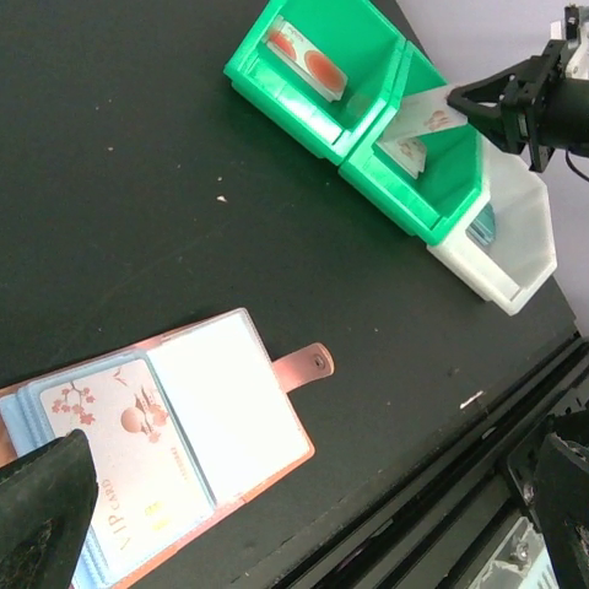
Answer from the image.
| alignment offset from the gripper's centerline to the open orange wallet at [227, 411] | 0.050 meters to the left, 0.099 meters down |
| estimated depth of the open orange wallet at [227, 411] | 0.264 meters |
